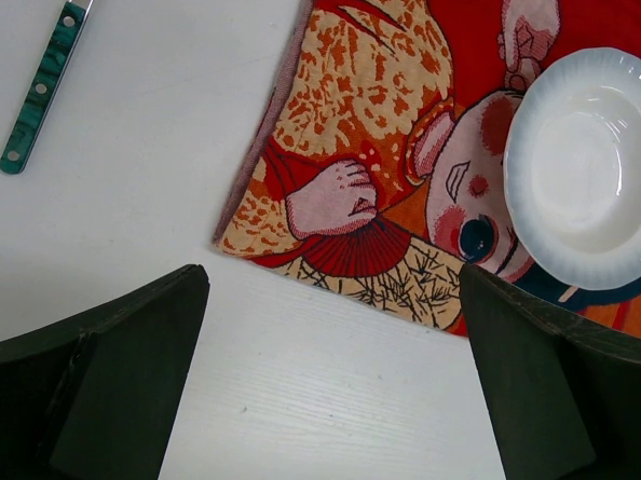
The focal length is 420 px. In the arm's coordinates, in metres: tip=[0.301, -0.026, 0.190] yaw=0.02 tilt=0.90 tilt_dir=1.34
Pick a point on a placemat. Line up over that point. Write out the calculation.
Placemat: pixel (368, 193)
Where the gripper would land: (270, 244)
Gap right in the picture ≈ 0.077 m
Gap up in the picture ≈ 0.037 m
Picture right, in the arm's axes = (cos(yaw), sin(yaw)) = (cos(0.02), sin(0.02)) = (1.000, 0.020)
Picture up, in the arm's axes = (-sin(yaw), cos(yaw)) = (-0.020, 1.000)
Move = gap right × picture right + gap up × picture up = 0.077 × (1.000, 0.020) + 0.037 × (-0.020, 1.000) = (0.076, 0.039) m
Target = tip + move = (0.301, -0.026) + (0.076, 0.039) = (0.377, 0.013) m
Length of the move = √(0.076² + 0.039²) = 0.085 m
Lined up to begin with (within 0.02 m)? 0.085 ≥ 0.02, so no
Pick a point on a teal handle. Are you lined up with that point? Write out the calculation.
Teal handle: pixel (68, 29)
Where the gripper would land: (270, 244)
Gap right in the picture ≈ -0.127 m
Gap up in the picture ≈ 0.141 m
Picture right, in the arm's axes = (cos(yaw), sin(yaw)) = (cos(0.02), sin(0.02)) = (1.000, 0.020)
Picture up, in the arm's axes = (-sin(yaw), cos(yaw)) = (-0.020, 1.000)
Move = gap right × picture right + gap up × picture up = -0.127 × (1.000, 0.020) + 0.141 × (-0.020, 1.000) = (-0.130, 0.138) m
Target = tip + move = (0.301, -0.026) + (-0.130, 0.138) = (0.171, 0.112) m
Length of the move = √((-0.130)² + 0.138²) = 0.190 m
Lined up (within 0.02 m)? 0.190 ≥ 0.02, so no
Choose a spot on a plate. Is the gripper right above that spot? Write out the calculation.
Plate: pixel (596, 159)
Where the gripper would land: (270, 244)
Gap right in the picture ≈ 0.304 m
Gap up in the picture ≈ 0.073 m
Picture right, in the arm's axes = (cos(yaw), sin(yaw)) = (cos(0.02), sin(0.02)) = (1.000, 0.020)
Picture up, in the arm's axes = (-sin(yaw), cos(yaw)) = (-0.020, 1.000)
Move = gap right × picture right + gap up × picture up = 0.304 × (1.000, 0.020) + 0.073 × (-0.020, 1.000) = (0.303, 0.079) m
Target = tip + move = (0.301, -0.026) + (0.303, 0.079) = (0.604, 0.053) m
Length of the move = √(0.303² + 0.079²) = 0.313 m
Lined up (within 0.02 m)? 0.313 ≥ 0.02, so no
